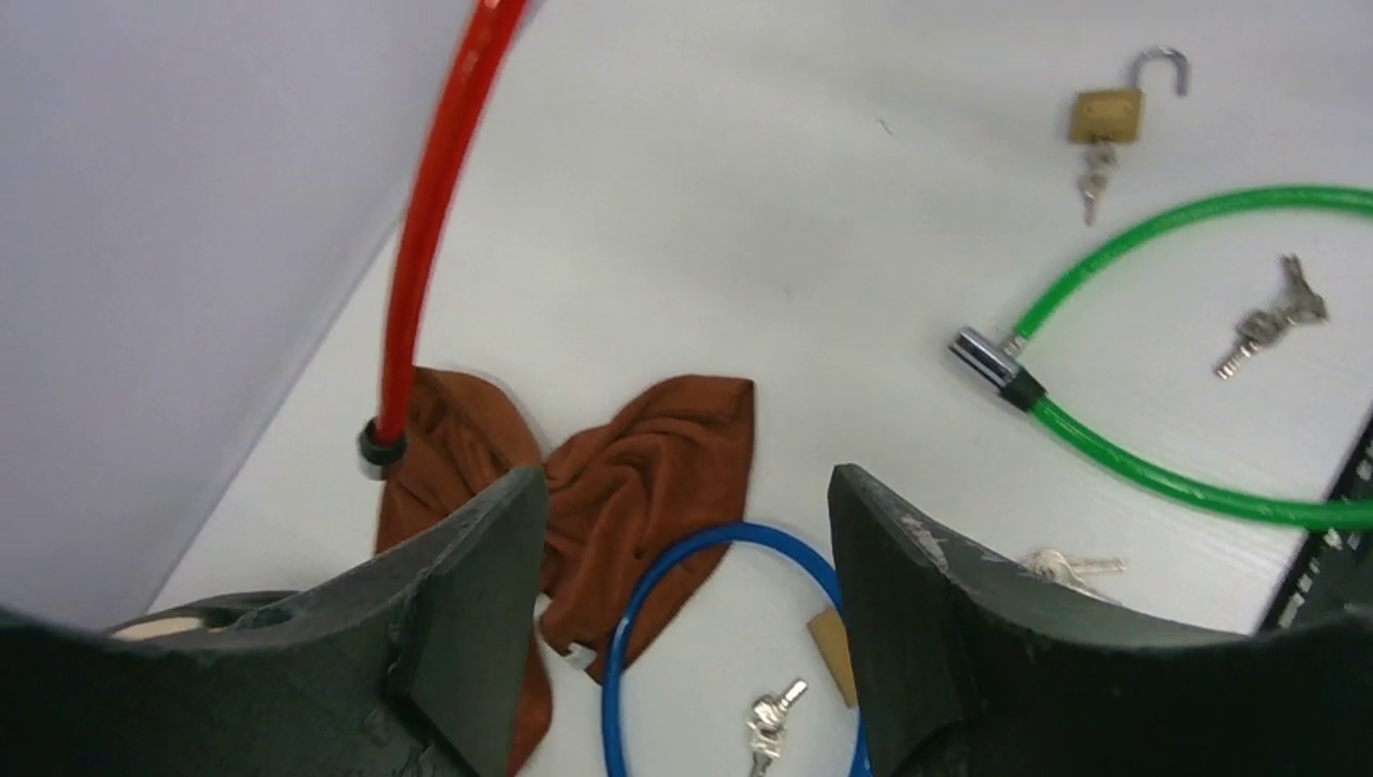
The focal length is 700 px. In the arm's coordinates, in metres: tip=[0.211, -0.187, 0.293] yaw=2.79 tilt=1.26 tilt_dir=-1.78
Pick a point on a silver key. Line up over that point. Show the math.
Silver key: at (1260, 331)
Going straight down, the gripper lands at: (892, 580)
Error right in the image ~ 0.202 m
Error up in the image ~ 0.119 m
Image right, in the arm's axes = (cos(yaw), sin(yaw)) = (cos(2.79), sin(2.79)) = (-0.939, 0.344)
Image up, in the arm's axes = (-sin(yaw), cos(yaw)) = (-0.344, -0.939)
Move = error right * image right + error up * image up = 0.202 * (-0.939, 0.344) + 0.119 * (-0.344, -0.939) = (-0.231, -0.042) m
Target = tip + move = (0.211, -0.187) + (-0.231, -0.042) = (-0.020, -0.229) m
Length of the move = sqrt((-0.231)**2 + (-0.042)**2) = 0.235 m
Lined up already (within 0.02 m)? 0.235 >= 0.02, so no
